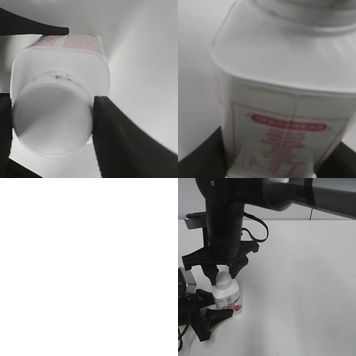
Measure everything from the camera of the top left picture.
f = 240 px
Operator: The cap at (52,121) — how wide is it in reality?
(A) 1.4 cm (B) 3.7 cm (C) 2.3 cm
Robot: B
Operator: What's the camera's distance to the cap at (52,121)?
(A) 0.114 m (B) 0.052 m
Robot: A
